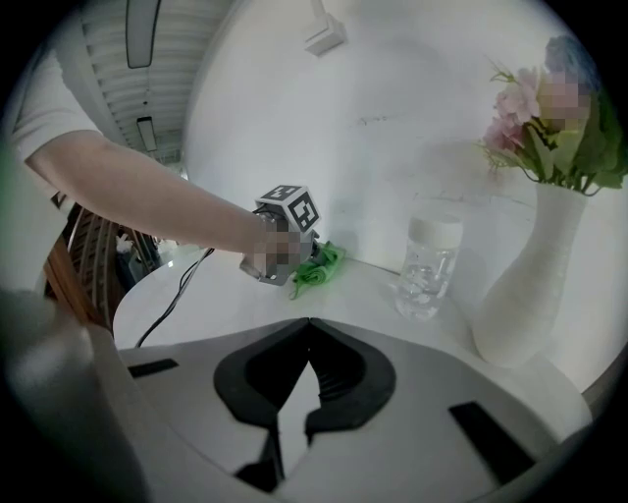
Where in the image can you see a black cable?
[176, 298]

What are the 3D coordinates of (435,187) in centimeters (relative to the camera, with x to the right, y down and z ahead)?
(21.2, -10.3, 20.0)

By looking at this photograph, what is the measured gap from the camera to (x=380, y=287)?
26.3cm

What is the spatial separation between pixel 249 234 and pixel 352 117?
0.308 metres

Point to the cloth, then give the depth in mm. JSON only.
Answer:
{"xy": [319, 268], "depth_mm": 310}

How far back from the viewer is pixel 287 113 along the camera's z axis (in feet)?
1.118

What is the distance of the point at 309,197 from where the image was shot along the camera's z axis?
23.4 cm

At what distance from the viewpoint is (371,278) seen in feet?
0.955

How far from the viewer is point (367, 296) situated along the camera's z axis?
24.8 centimetres

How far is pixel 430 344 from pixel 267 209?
0.301 metres

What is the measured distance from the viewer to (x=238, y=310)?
0.247m

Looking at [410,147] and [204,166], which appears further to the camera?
[204,166]

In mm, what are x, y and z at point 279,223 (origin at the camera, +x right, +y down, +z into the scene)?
(-49, -38, 227)

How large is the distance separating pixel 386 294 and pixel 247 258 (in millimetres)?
246

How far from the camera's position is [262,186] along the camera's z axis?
54.4 cm

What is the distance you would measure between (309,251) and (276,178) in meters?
0.349

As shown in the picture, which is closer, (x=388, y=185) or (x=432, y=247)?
(x=432, y=247)

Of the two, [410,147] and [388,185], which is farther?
[388,185]

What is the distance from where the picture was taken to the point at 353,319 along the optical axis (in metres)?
0.207
